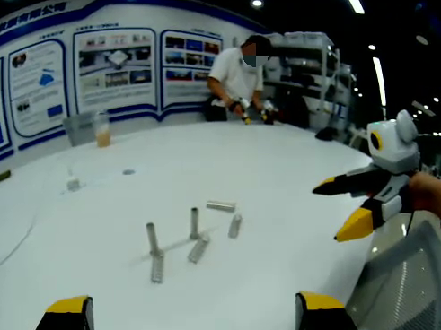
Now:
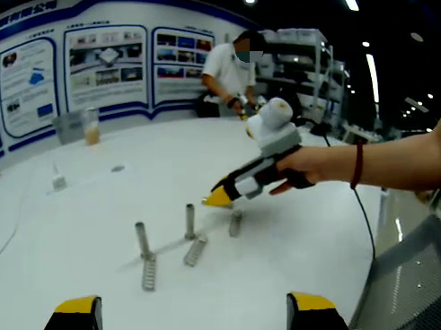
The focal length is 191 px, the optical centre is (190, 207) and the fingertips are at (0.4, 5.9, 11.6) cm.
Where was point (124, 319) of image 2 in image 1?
[133, 309]
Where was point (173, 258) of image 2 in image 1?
[179, 256]
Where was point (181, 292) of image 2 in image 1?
[185, 286]
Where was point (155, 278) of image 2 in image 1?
[162, 273]
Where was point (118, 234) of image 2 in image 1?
[129, 233]
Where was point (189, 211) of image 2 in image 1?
[194, 214]
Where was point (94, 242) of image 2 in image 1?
[107, 240]
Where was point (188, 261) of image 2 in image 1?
[191, 258]
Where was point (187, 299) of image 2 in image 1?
[190, 292]
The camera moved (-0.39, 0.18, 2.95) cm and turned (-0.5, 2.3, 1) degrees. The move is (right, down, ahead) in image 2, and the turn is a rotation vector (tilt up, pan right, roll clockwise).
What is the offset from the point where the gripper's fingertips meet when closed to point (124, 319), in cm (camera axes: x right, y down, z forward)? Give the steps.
Match in image 1: (133, 309)
Lens distortion: too large to triangulate
Depth ≈ 17.8 cm
Right of the camera ≈ -7.4 cm
Down from the camera ≈ 12.6 cm
Offset = (right, down, depth) - fingertips = (-7.4, 12.6, 17.8) - (0.4, 5.9, 11.6) = (-7.8, 6.7, 6.2) cm
Between the fingers? no
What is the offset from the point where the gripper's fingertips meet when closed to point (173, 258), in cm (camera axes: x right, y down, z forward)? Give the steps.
Match in image 1: (179, 256)
Lens distortion: small
Without the rotation = (179, 256) rotated by (0.5, -2.3, -1) degrees = (172, 255)
Shift in y = 255 - 258 = -3 px, too small to triangulate
Depth ≈ 25.5 cm
Right of the camera ≈ -2.3 cm
Down from the camera ≈ 7.0 cm
Offset = (right, down, depth) - fingertips = (-2.3, 7.0, 25.5) - (0.4, 5.9, 11.6) = (-2.7, 1.1, 13.9) cm
Between the fingers? no
